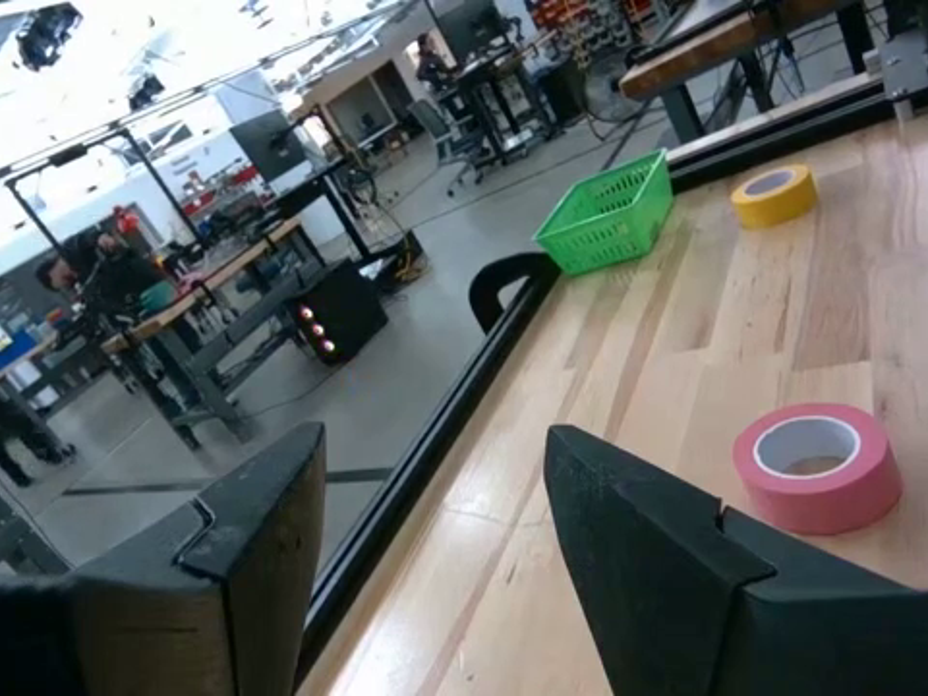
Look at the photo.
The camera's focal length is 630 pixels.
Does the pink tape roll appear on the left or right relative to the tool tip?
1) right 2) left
1) right
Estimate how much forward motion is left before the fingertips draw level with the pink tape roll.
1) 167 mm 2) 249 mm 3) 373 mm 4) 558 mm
1) 167 mm
